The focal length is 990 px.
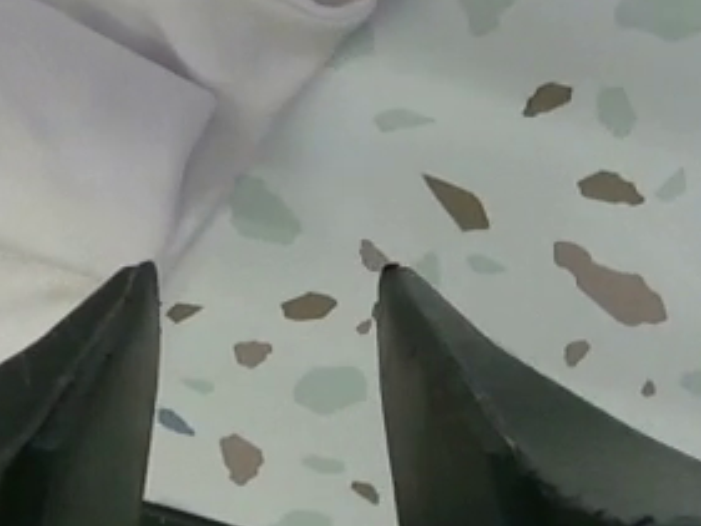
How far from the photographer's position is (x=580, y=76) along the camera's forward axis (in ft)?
0.626

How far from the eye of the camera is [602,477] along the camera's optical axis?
0.246 ft

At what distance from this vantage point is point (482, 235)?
8.58 inches

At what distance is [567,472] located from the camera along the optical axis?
0.251 feet

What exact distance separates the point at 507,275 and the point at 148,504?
14.0cm

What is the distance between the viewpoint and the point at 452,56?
0.628 feet

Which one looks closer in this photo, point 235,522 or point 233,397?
point 233,397

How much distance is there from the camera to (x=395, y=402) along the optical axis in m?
0.138

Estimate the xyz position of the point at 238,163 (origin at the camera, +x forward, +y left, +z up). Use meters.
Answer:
(0.204, 0.024, 0.021)

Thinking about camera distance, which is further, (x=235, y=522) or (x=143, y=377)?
(x=235, y=522)

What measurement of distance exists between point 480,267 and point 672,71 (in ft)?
0.200

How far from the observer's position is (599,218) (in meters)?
0.211

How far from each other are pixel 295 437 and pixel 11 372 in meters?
0.173

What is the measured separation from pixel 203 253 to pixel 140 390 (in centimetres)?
10.4

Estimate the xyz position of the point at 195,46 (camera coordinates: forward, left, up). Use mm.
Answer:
(179, 29, 40)

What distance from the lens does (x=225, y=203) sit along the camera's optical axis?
0.220m

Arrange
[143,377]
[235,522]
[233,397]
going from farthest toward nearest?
[235,522] → [233,397] → [143,377]

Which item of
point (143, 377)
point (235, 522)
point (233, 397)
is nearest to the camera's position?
point (143, 377)

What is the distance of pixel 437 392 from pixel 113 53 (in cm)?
10.5

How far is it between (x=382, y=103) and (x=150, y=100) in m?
0.049

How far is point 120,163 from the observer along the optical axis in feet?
0.569

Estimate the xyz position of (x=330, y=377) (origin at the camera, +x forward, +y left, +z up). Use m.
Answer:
(0.252, 0.006, -0.029)
